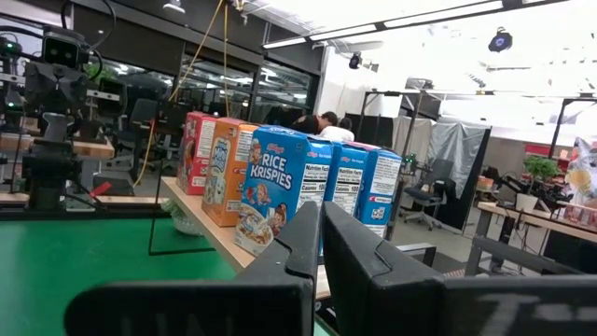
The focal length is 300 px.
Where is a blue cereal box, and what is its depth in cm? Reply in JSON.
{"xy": [289, 155], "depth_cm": 26.9}
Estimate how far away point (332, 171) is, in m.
0.285
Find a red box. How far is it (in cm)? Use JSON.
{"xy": [200, 124], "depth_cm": 44.7}
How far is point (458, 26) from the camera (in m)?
3.619
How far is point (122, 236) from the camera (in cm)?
57.1
